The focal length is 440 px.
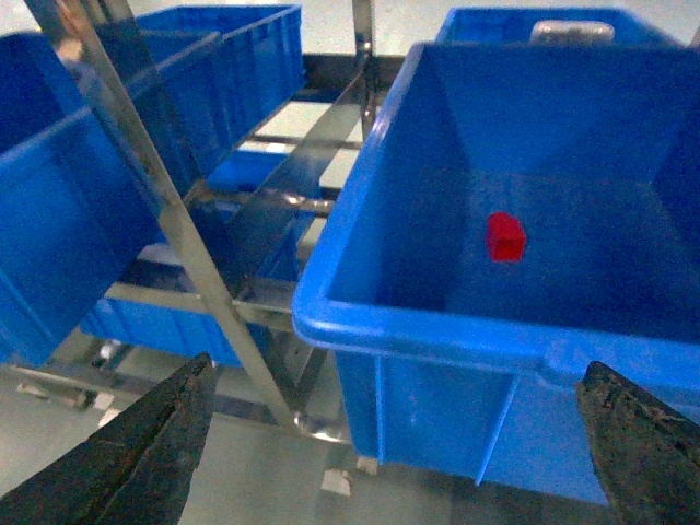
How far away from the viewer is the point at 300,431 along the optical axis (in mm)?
772

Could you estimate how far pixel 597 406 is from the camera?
0.093 meters

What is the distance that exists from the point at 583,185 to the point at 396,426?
469 mm

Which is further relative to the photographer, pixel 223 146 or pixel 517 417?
pixel 223 146

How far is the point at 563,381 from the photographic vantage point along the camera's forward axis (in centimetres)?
17.2

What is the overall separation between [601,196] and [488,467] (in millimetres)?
431

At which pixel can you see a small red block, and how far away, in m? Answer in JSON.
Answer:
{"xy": [505, 236], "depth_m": 0.465}

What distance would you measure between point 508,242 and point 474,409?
0.898 ft

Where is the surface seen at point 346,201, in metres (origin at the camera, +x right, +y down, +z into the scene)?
(-0.006, -0.044, 0.276)

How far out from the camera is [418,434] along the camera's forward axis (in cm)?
27.3

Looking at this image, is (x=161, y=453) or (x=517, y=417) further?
(x=517, y=417)

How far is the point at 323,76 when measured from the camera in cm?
100.8

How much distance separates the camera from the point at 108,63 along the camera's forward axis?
10.72 inches

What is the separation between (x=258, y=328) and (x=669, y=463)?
19.35 inches

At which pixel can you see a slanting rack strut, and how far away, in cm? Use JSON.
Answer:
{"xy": [164, 207], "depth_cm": 36.2}

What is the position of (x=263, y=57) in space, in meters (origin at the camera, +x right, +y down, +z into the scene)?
(-0.172, -0.395, 0.800)

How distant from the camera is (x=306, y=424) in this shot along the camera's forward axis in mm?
775

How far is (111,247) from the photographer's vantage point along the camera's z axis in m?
0.462

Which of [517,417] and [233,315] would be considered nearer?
[517,417]
